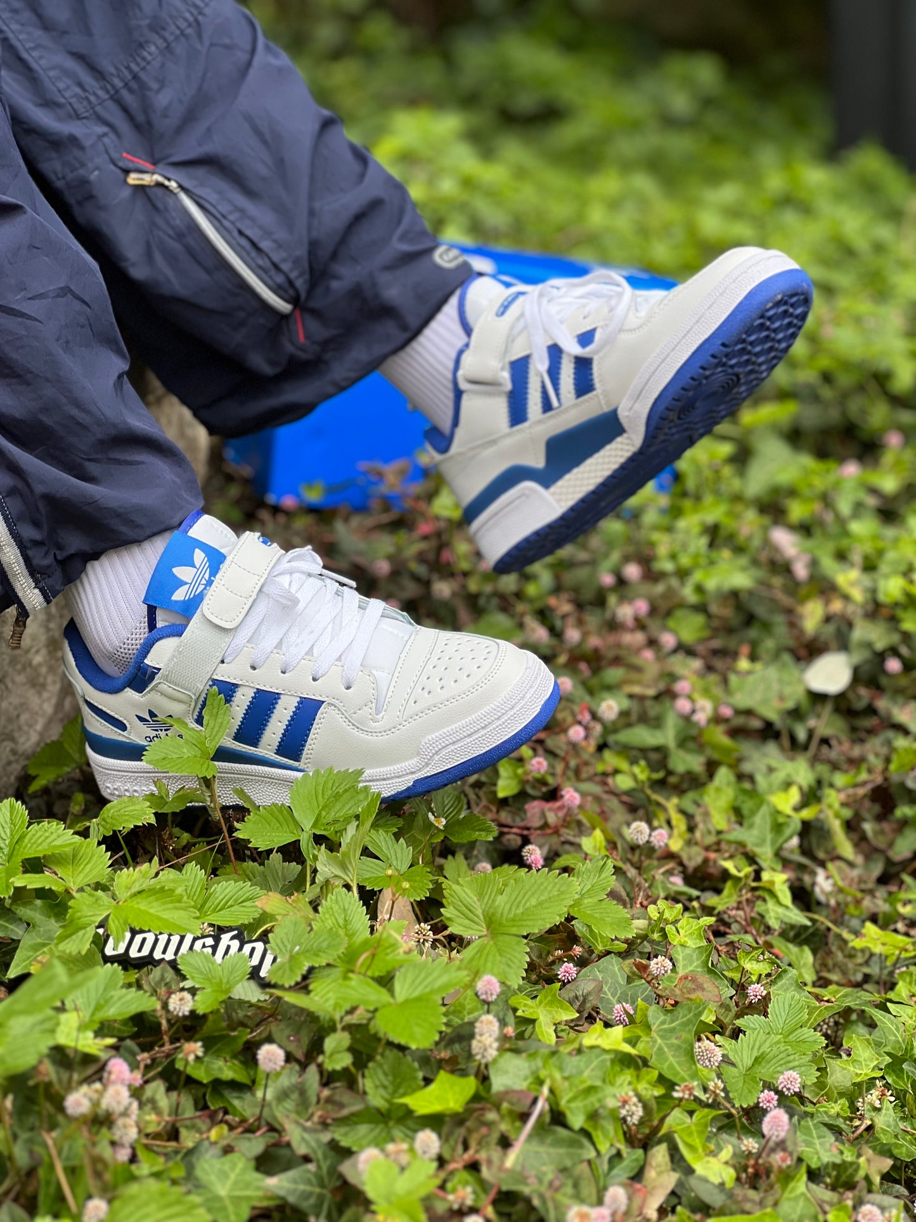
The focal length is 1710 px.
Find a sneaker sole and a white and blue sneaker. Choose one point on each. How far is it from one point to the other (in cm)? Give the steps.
Sneaker sole: pixel (283, 777), depth ≈ 101.7 cm
White and blue sneaker: pixel (302, 678), depth ≈ 100.3 cm
Gap across the image ≈ 6.0 cm
Depth gap = 101.7 - 100.3 = 1.4 cm
Distance = √(gap across the image² + depth gap²) = √(6.0² + 1.4²) = 6.2 cm
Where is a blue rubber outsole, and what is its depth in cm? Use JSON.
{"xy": [414, 789], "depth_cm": 100.6}
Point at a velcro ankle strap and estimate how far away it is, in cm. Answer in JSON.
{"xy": [213, 627], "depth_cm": 99.0}
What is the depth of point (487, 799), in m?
1.102
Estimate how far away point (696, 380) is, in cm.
108.3
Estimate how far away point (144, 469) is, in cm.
98.4
